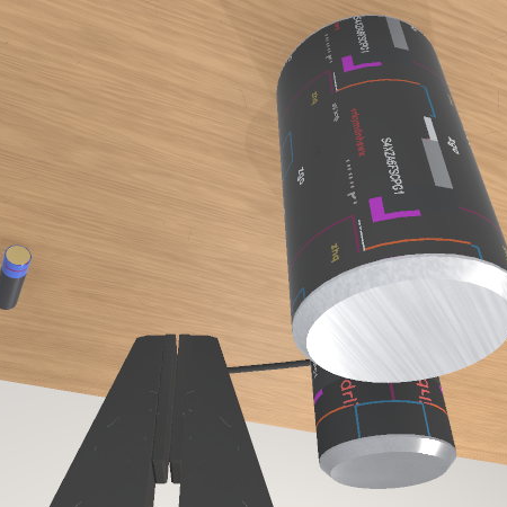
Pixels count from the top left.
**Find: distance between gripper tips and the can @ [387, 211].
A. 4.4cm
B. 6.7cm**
B.

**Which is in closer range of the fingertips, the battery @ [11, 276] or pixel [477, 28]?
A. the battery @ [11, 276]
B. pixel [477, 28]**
B.

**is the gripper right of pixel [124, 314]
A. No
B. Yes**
B.

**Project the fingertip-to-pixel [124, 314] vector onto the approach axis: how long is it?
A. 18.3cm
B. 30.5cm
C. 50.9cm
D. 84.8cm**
A.

